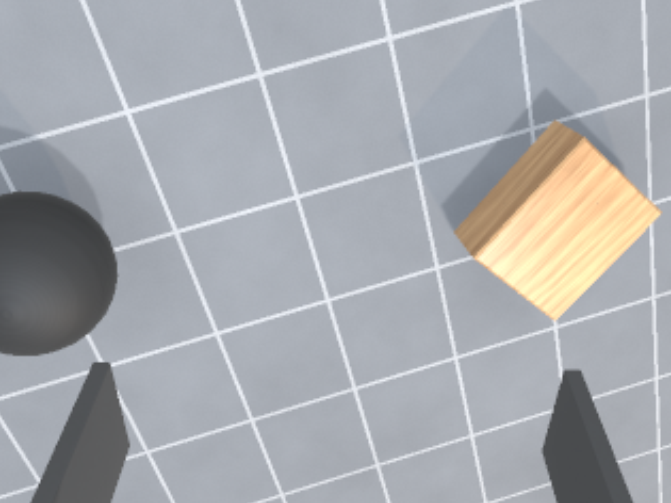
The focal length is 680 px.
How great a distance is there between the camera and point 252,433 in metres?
0.329

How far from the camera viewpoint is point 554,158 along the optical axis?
267mm

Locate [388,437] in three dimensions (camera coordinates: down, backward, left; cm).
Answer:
(9.4, -34.3, -2.7)

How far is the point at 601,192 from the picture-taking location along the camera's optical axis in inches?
10.59

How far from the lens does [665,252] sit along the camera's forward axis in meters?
0.320

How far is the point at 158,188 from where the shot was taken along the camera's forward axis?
0.892 feet

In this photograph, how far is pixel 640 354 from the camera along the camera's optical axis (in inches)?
13.56

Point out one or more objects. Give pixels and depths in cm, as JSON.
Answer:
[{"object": "block", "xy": [557, 220], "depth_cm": 27.1}, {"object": "ball", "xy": [26, 273], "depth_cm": 22.1}]

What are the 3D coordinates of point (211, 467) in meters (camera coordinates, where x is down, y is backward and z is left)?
(0.106, -0.334, 0.060)

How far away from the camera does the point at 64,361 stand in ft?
0.978

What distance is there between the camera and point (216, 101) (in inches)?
10.27
